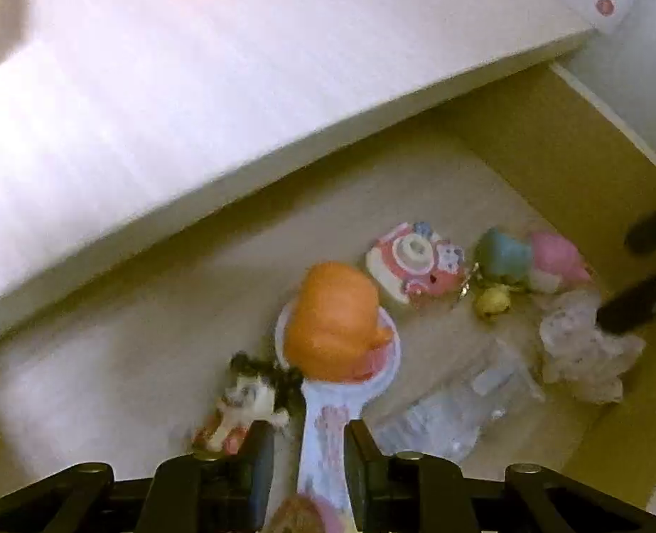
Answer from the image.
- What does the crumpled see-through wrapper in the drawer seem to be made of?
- Clear plastic
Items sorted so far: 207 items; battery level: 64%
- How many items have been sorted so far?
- 207 items
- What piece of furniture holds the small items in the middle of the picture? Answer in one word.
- Drawer
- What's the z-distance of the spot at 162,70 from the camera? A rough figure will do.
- About 191 mm from the camera.
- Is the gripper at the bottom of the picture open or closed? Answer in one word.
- Open
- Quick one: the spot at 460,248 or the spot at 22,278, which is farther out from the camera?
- Farther: the spot at 460,248
